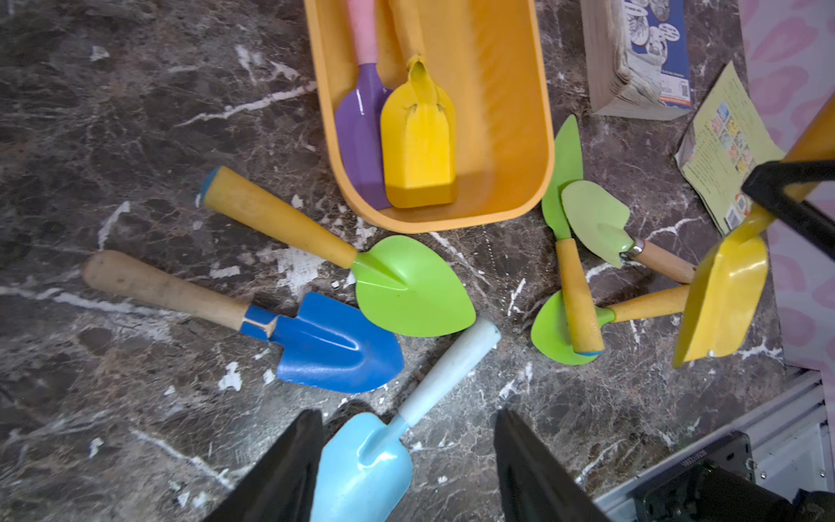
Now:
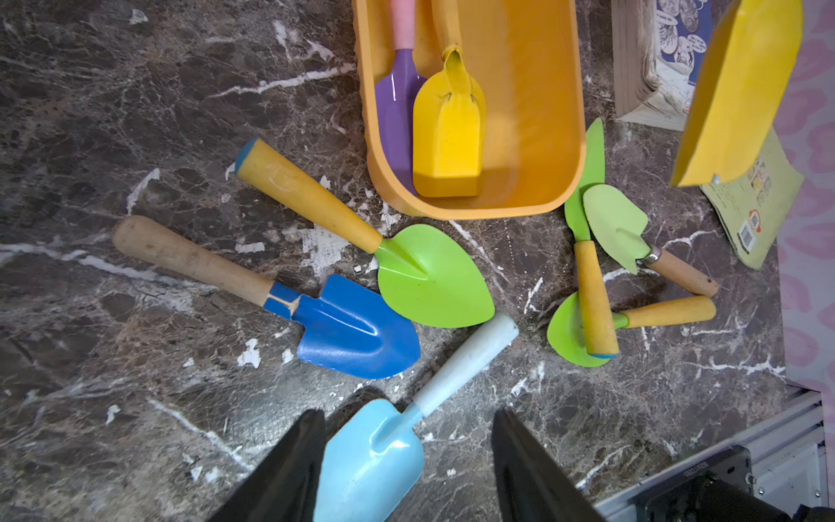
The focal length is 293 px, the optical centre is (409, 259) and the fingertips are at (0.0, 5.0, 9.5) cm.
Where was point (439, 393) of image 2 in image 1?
[425, 401]
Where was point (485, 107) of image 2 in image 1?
[454, 114]
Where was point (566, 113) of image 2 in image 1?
[534, 114]
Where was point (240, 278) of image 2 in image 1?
[214, 304]
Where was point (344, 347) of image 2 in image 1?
[325, 364]
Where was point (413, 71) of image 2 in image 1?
[378, 84]
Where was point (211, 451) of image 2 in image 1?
[197, 476]
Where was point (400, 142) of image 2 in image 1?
[370, 155]
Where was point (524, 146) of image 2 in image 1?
[497, 149]
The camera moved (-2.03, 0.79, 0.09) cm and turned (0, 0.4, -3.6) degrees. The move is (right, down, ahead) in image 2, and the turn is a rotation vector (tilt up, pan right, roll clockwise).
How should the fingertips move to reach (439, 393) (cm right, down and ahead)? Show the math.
Match in image 1: (425, 401)
Lens distortion: small
Without the rotation = (425, 401) rotated by (0, -0.4, 3.6) degrees = (414, 402)
Disparity in x = 414 - 439 = -25 px
Pixels from centre = 414 - 409 = 5 px
Depth = (focal length × move right - pixels from centre × move ahead) / disparity = (293 × (-2.03) - 5 × 0.09) / (-25) = (-594.79 - 0.45) / (-25) = -595.24 / (-25) = 23.8 cm
Right of the camera ≈ 2.5 cm
Down from the camera ≈ 10.2 cm
Offset = (right, down, depth) - fingertips = (2.5, 10.2, 23.8) - (0.0, 5.0, 9.5) = (2.5, 5.2, 14.3) cm
Between the fingers? no
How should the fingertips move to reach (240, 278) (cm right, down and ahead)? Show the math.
Match in image 1: (214, 304)
Lens distortion: small
Without the rotation = (214, 304) rotated by (0, -0.4, 3.6) degrees = (209, 292)
Disparity in x = 209 - 240 = -31 px
Pixels from centre = 209 - 409 = -200 px
Depth = (focal length × move right - pixels from centre × move ahead) / disparity = (293 × (-2.03) - (-200) × 0.09) / (-31) = (-594.79 - (-18)) / (-31) = -576.79 / (-31) = 18.6 cm
Right of the camera = (x - centre x) × depth / focal length = (240 - 409) × 18.6 / 293 = -10.7 cm
Down from the camera = (y - centre y) × depth / focal length = (278 - 259) × 18.6 / 293 = 1.2 cm
Offset = (right, down, depth) - fingertips = (-10.7, 1.2, 18.6) - (0.0, 5.0, 9.5) = (-10.7, -3.8, 9.1) cm
Between the fingers? no
